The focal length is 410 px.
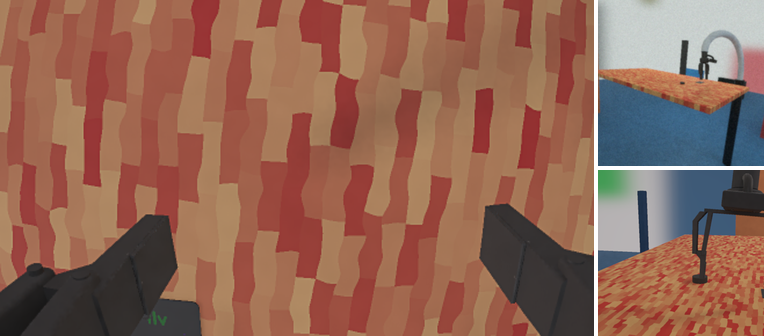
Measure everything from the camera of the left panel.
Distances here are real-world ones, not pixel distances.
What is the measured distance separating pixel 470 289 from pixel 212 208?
0.126 meters

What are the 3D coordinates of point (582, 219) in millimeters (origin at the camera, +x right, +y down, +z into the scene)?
(148, 31, 179)

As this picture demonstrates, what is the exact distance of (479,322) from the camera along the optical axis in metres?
0.186

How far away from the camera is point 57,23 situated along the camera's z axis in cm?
15.7

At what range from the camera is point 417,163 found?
17.1 cm

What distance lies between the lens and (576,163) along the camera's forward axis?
17.4 cm

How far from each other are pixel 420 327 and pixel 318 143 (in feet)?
0.337

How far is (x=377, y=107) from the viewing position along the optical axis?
0.547 feet

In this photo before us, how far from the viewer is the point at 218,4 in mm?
158

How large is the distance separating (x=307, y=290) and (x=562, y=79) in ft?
0.513

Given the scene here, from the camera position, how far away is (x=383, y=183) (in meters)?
0.172

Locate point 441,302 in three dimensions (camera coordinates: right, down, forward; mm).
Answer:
(67, 65, 183)

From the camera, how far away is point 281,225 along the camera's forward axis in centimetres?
17.4

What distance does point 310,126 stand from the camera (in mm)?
167

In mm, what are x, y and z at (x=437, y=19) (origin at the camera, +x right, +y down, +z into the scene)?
(59, -63, 161)
